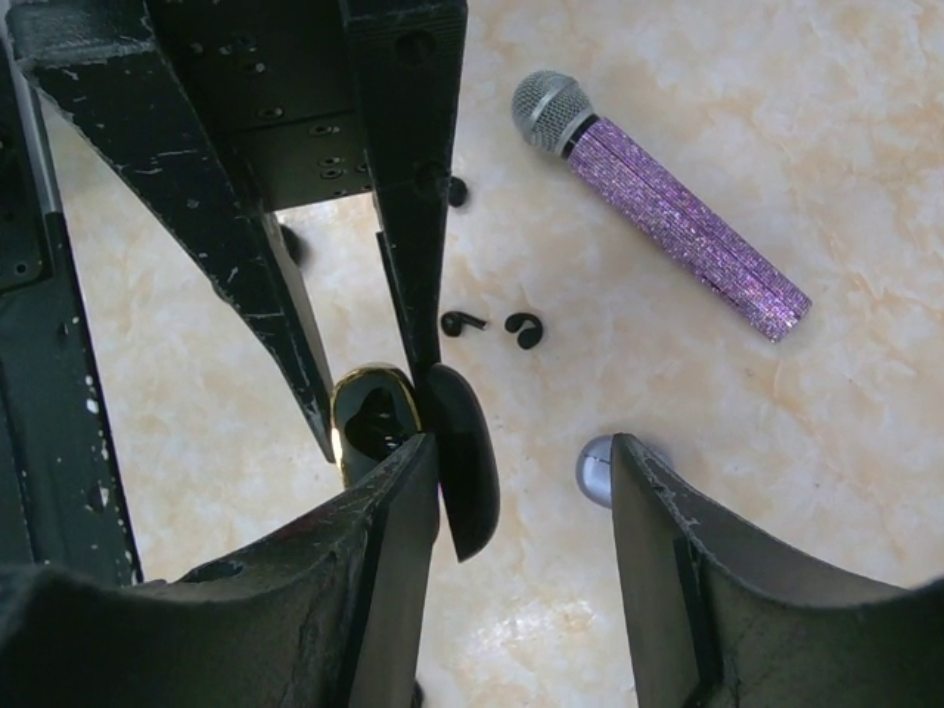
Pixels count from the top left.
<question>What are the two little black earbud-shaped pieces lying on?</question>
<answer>They are lying on a pale, marbled beige surface.</answer>
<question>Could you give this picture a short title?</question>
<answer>Robot Gripper and Sparkly Microphone</answer>
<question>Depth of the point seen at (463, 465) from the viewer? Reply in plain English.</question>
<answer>The point seen at (463, 465) appears at a camera distance of 0.159 meters.</answer>
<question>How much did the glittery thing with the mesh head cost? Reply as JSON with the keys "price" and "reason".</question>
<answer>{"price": null, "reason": "The photo can't show what it cost, and no price tag is visible."}</answer>
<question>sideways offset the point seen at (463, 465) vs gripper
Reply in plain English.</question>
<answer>To be in line with the point seen at (463, 465), the fingertips should slide 0.015 meters left.</answer>
